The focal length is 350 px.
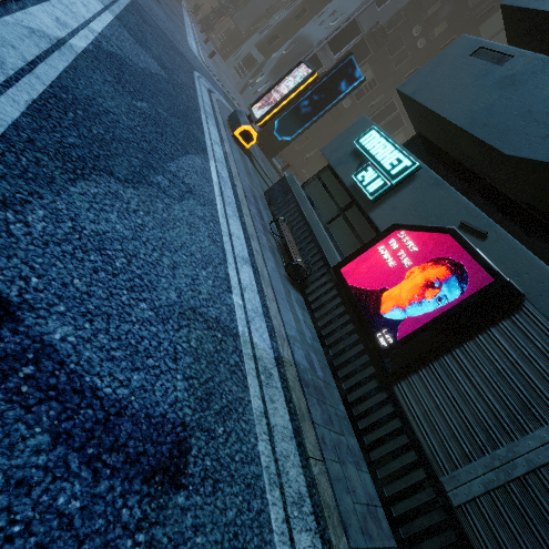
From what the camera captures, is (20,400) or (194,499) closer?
(20,400)

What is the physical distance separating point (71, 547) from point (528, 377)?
182 inches

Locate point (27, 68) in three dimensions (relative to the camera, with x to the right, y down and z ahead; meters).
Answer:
(-2.66, -2.24, 4.03)

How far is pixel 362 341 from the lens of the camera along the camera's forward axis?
5780 millimetres

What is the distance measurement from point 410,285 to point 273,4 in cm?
3776

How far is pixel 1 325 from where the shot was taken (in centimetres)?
212

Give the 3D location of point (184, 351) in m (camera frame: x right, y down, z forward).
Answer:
(-0.79, 0.68, 3.26)

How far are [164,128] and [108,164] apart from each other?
9.49ft

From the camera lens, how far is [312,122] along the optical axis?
16010 millimetres

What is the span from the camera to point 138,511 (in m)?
2.08

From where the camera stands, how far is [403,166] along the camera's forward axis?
718 centimetres

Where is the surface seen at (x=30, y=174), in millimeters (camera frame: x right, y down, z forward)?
(-1983, -821, 3056)

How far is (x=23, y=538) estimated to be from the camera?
5.38 ft

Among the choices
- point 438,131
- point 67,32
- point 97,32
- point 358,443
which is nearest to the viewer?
point 358,443

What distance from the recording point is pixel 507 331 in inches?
176

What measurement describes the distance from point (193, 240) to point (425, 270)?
12.3 feet

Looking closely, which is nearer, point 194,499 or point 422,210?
point 194,499

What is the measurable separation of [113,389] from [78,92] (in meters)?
4.06

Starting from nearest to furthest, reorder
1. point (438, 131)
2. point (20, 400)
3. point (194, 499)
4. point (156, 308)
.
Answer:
point (20, 400) < point (194, 499) < point (156, 308) < point (438, 131)

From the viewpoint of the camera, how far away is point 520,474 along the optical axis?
12.1ft

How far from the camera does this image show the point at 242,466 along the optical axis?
296cm

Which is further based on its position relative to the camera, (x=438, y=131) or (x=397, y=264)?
(x=438, y=131)

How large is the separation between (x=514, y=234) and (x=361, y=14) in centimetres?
2085
